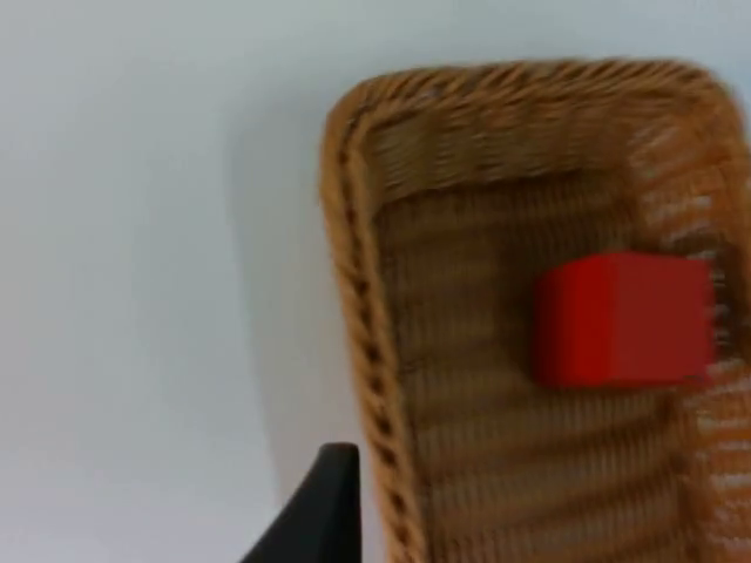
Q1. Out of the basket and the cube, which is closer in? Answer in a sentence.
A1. That would be the cube.

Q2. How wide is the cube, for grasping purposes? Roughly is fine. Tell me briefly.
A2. 0.05 metres, roughly.

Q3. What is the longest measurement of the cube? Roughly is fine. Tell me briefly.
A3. 0.07 metres or so.

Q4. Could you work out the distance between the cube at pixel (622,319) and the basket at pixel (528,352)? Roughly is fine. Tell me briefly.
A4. Around 0.05 metres.

